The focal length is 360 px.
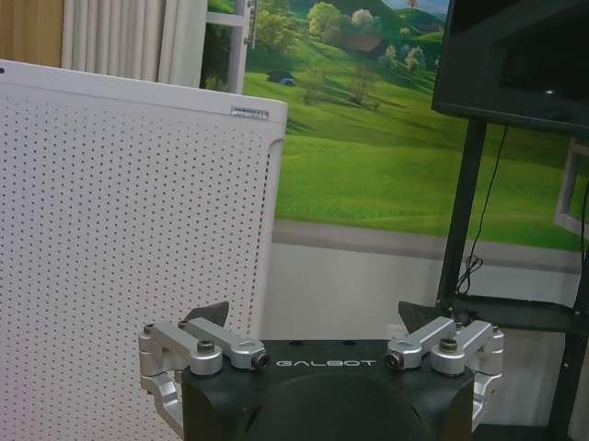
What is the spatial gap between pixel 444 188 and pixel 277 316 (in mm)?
751

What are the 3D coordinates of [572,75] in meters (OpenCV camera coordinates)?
(0.770, -0.417, 0.998)

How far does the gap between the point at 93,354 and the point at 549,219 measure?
149.9cm

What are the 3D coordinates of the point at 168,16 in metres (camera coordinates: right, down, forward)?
(-0.355, -0.588, 1.009)

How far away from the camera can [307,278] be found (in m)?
1.294

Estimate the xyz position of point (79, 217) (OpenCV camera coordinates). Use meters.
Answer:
(-0.415, -0.016, 0.693)

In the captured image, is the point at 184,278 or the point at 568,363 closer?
the point at 184,278

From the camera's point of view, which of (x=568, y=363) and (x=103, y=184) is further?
(x=568, y=363)

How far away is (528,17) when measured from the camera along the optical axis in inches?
37.77

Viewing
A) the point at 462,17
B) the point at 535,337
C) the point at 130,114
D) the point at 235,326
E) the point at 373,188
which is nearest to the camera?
the point at 130,114

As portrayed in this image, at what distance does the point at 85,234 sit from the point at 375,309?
985mm

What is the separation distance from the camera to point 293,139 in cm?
121.7

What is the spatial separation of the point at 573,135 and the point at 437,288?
2.106 feet

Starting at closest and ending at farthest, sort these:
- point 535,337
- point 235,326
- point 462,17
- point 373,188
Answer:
point 235,326 → point 462,17 → point 373,188 → point 535,337

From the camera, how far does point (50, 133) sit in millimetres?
667

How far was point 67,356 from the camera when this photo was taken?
0.728 m

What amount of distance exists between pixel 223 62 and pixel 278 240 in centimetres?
61.4

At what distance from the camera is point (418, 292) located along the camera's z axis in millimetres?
1328

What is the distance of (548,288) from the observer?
4.472ft

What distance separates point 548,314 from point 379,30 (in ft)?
3.574

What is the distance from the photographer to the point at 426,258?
1.313m

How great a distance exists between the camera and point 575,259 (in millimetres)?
1354

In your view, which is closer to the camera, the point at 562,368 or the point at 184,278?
the point at 184,278
